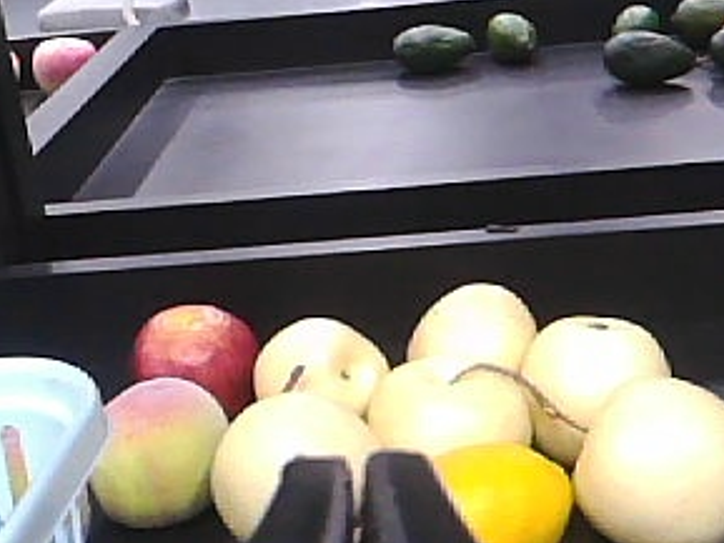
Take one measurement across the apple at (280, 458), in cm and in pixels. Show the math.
Real size ≈ 8.0 cm
Endpoints: (210, 484), (368, 428)
Size in the image = √((368 − 210)² + (484 − 428)²) = 168 px
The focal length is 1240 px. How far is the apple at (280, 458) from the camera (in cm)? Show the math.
Depth = focal length × real size / size in the image = 1240 × 8.0 / 168 = 59.0 cm
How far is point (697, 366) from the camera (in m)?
0.756
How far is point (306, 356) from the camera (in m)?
0.672
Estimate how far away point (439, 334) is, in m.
0.689
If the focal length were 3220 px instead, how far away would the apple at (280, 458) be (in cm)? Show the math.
Depth = focal length × real size / size in the image = 3220 × 8.0 / 168 = 153.3 cm
